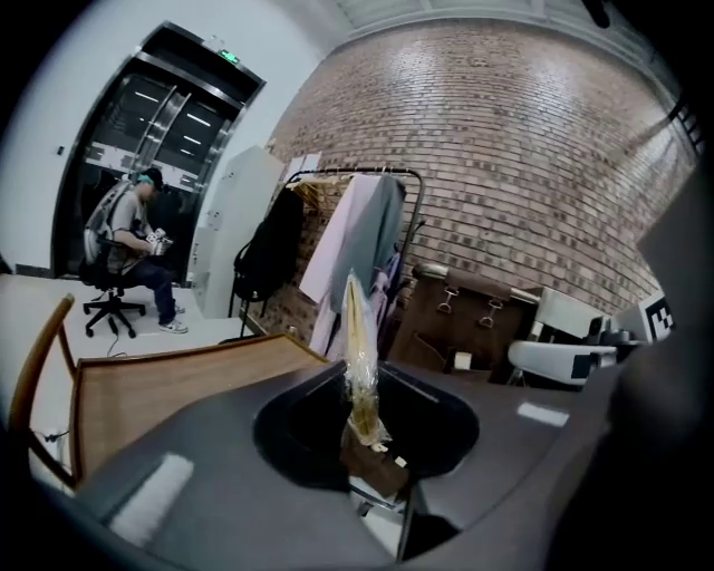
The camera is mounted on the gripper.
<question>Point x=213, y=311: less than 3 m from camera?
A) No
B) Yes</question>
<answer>B)</answer>
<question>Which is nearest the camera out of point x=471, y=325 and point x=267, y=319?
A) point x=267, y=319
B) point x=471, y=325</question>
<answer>B)</answer>
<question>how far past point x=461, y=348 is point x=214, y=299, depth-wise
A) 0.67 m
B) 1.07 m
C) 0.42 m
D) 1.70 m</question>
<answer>B)</answer>
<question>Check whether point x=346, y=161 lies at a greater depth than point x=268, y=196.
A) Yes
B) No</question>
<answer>B)</answer>
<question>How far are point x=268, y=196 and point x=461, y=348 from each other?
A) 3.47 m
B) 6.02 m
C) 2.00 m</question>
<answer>C)</answer>
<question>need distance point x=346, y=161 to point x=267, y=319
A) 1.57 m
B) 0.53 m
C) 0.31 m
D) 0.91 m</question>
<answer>A)</answer>
